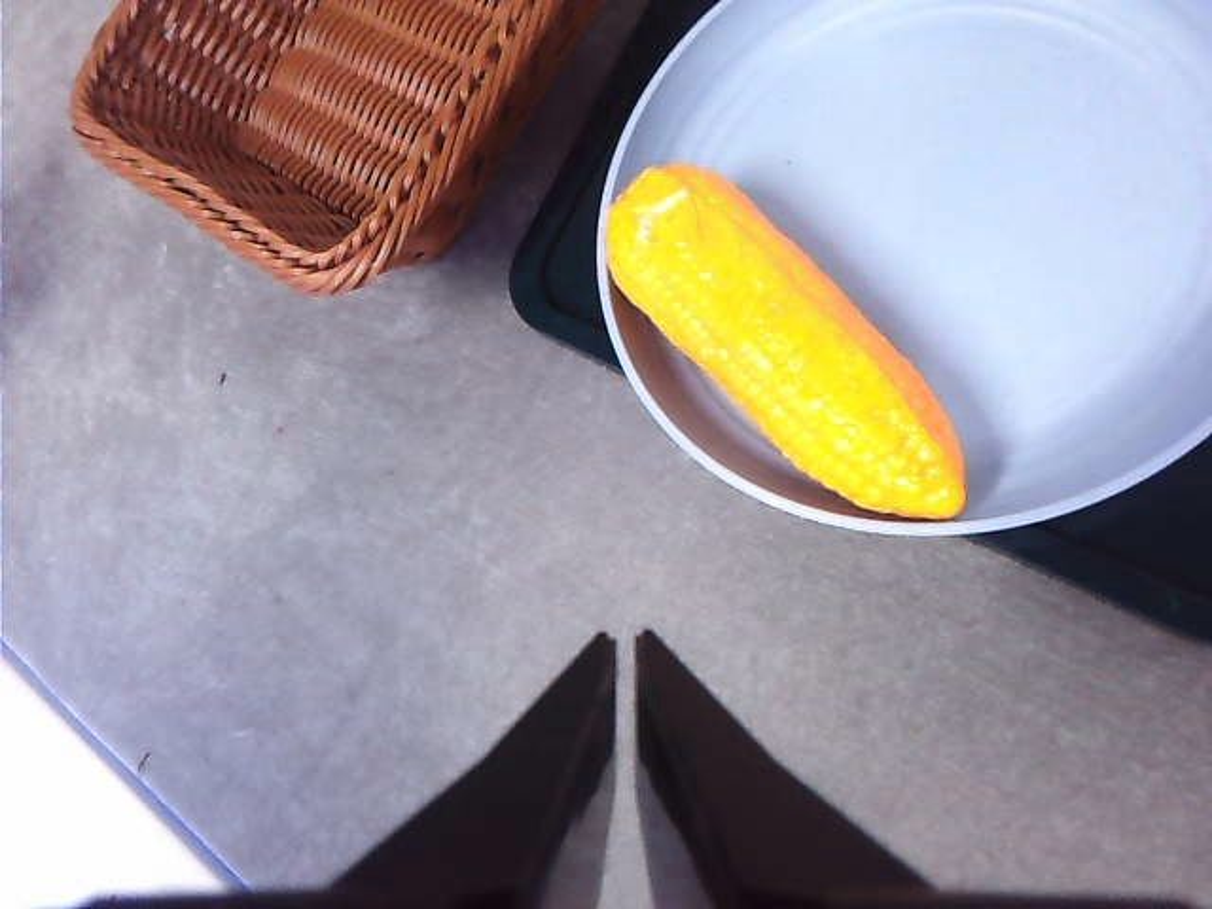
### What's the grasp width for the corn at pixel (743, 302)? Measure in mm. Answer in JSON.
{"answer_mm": 42}

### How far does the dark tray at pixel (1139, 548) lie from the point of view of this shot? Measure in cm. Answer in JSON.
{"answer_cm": 23.1}

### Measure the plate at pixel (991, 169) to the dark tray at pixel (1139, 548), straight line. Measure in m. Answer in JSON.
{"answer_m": 0.120}

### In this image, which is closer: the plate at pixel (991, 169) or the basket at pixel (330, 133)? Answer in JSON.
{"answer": "plate"}

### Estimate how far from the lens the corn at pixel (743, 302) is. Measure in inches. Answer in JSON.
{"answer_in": 9.4}

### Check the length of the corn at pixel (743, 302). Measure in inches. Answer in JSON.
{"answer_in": 5.1}

